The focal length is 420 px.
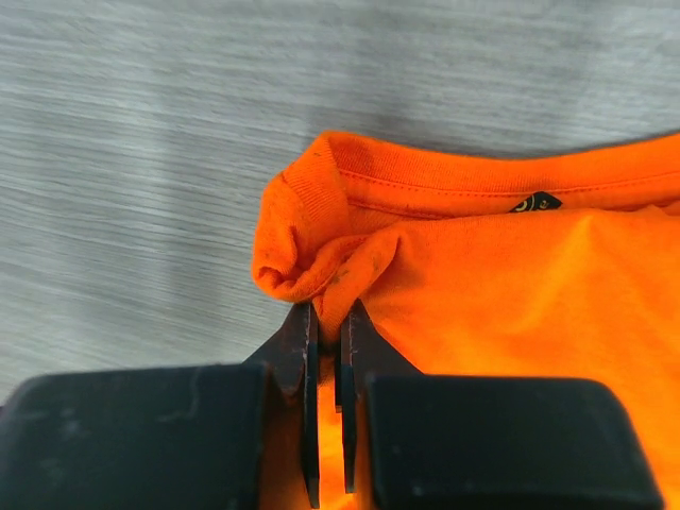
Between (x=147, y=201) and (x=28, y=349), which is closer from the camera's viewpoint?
(x=147, y=201)

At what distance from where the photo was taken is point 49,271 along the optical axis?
22.6 centimetres

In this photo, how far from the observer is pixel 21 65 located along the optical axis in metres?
0.18

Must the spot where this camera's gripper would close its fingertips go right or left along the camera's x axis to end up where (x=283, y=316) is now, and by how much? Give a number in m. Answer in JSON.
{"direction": "left", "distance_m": 0.025}

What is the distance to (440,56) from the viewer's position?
0.14m

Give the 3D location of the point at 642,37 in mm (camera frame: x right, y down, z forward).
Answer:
(92, -67, 127)

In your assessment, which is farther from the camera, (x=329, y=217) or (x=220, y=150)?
(x=220, y=150)

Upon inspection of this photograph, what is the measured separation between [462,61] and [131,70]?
5.23 inches

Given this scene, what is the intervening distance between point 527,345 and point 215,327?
0.15m

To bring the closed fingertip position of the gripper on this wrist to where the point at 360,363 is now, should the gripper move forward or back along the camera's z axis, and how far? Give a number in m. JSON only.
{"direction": "back", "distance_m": 0.065}

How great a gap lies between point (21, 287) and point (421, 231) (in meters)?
0.23

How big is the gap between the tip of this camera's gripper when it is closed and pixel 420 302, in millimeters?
32

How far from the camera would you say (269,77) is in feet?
0.52

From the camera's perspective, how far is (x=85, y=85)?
0.18 meters

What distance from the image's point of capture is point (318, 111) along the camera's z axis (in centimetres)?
15.9

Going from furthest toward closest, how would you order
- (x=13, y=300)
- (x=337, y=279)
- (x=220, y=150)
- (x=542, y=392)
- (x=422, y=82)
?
(x=13, y=300) → (x=220, y=150) → (x=422, y=82) → (x=337, y=279) → (x=542, y=392)

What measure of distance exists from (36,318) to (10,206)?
69 mm

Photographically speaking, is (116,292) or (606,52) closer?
(606,52)

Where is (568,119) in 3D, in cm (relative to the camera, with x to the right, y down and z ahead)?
(7.7, -4.6, 13.9)

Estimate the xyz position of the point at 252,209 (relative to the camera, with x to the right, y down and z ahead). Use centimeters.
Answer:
(-3.9, -1.9, 18.2)

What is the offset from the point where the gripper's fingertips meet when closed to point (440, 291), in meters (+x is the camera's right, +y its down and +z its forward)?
(0.038, -0.005, 0.000)

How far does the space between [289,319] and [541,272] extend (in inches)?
3.42

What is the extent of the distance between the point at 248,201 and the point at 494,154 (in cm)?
10.1

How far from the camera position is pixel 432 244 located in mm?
145

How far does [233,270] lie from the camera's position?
196 mm

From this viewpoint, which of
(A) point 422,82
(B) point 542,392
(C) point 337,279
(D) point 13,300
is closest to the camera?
(B) point 542,392

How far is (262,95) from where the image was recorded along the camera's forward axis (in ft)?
0.53
